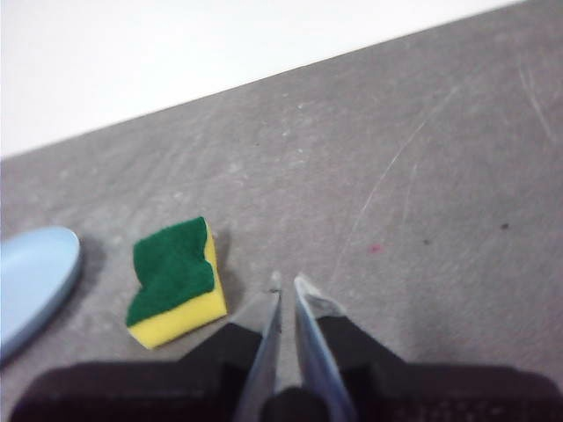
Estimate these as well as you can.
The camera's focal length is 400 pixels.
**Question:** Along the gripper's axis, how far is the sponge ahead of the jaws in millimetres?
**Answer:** 150 mm forward.

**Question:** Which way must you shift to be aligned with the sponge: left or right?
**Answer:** Confirmed: left.

